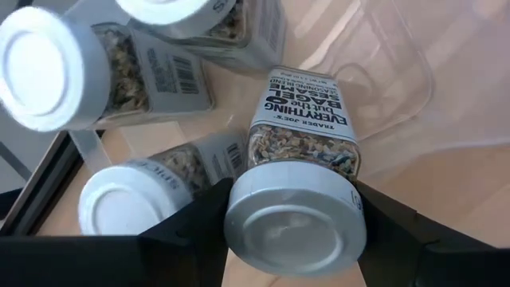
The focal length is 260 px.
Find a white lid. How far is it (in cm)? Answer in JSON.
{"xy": [296, 231], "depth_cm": 7.7}
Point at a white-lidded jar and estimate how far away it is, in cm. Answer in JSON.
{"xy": [100, 76], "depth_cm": 8.7}
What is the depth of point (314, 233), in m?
0.077
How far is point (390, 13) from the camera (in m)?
0.155
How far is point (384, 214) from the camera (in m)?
0.073
